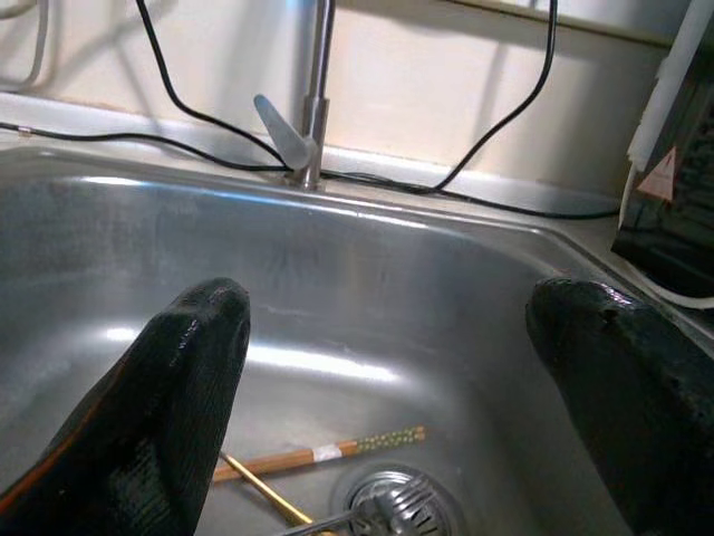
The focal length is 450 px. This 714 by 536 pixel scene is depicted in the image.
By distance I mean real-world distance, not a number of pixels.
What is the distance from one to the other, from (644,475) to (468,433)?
0.347 m

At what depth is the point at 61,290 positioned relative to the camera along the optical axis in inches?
14.45

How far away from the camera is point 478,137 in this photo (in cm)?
50.1

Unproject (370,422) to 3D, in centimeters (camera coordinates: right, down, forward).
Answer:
(1.1, 14.1, 39.7)

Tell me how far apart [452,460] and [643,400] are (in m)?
0.340

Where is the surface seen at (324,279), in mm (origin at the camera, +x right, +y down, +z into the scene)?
(-31, 15, 408)

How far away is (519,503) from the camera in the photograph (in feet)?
1.059

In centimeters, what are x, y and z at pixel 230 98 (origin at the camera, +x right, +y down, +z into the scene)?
(-13.5, -17.4, 47.4)

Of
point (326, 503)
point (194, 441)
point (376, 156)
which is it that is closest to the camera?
point (194, 441)

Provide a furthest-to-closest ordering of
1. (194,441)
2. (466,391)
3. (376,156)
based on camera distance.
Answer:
(376,156) > (466,391) > (194,441)

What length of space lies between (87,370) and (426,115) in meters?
0.413

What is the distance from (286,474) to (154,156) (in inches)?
12.93

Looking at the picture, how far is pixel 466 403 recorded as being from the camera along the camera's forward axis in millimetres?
403

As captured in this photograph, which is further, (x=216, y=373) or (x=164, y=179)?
(x=164, y=179)

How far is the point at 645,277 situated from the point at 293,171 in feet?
1.070

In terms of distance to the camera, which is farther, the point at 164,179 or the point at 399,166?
the point at 399,166

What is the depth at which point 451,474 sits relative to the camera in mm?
363

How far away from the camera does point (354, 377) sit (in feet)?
1.413

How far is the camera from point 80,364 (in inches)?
14.83

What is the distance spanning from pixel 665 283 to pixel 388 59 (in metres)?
0.333

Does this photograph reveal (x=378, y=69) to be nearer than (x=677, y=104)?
No

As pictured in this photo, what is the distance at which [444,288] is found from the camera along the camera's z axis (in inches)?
16.07

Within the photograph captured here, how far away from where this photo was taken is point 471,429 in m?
0.389
